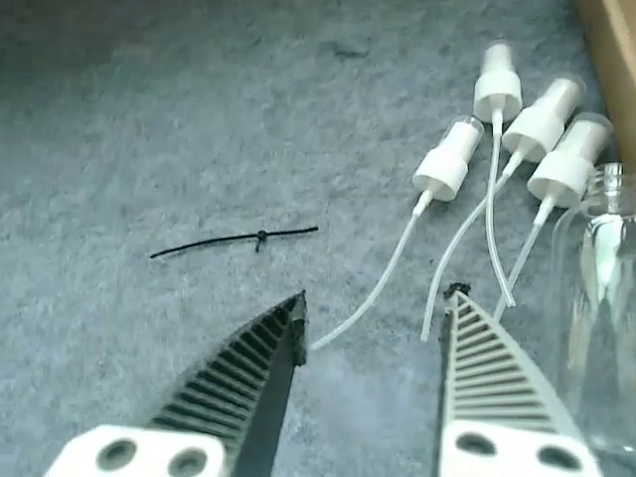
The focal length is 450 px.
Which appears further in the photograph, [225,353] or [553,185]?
[553,185]

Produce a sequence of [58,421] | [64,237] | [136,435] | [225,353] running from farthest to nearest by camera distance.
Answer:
[64,237] → [58,421] → [225,353] → [136,435]

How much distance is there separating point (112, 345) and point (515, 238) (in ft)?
0.77

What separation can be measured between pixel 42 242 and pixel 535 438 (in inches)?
13.76

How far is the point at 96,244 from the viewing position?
0.31m

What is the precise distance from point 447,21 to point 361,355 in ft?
0.68

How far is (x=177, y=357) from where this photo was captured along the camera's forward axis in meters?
0.25

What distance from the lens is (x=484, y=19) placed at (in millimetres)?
267

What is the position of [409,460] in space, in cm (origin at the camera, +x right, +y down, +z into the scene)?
(4.0, 9.6, 19.5)

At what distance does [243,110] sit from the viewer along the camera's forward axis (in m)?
0.31

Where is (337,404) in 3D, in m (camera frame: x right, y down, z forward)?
(0.009, 0.079, 0.213)

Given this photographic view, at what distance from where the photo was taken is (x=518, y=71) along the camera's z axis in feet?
0.81

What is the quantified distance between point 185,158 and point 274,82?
0.264 ft

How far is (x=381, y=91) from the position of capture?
273 millimetres

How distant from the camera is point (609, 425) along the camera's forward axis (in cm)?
17.5

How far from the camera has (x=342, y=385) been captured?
0.22 meters

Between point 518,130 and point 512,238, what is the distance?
0.168 feet

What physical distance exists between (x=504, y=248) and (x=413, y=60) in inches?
5.18

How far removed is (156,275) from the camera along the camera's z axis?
281mm

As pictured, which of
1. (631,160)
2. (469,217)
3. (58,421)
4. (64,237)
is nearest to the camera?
(631,160)

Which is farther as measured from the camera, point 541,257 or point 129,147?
point 129,147

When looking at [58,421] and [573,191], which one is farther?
[58,421]

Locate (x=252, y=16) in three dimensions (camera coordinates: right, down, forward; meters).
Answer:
(-0.049, -0.167, 0.341)
